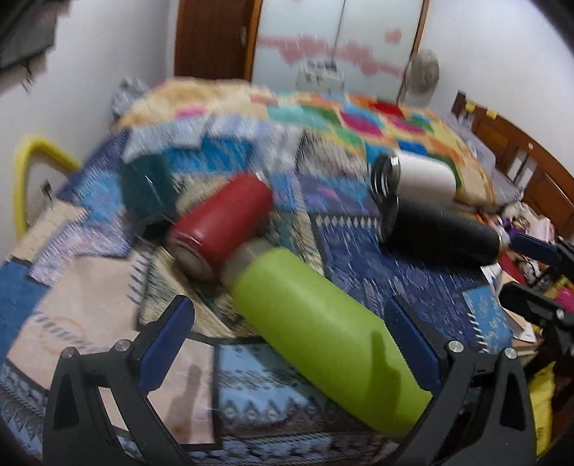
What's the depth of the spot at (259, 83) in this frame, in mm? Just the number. 1740
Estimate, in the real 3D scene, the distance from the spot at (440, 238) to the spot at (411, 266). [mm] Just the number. 49
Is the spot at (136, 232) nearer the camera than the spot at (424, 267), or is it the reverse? spot at (136, 232)
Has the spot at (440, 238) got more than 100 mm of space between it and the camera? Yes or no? Yes.
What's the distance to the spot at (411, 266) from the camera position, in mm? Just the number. 244
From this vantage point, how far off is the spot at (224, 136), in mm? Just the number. 473
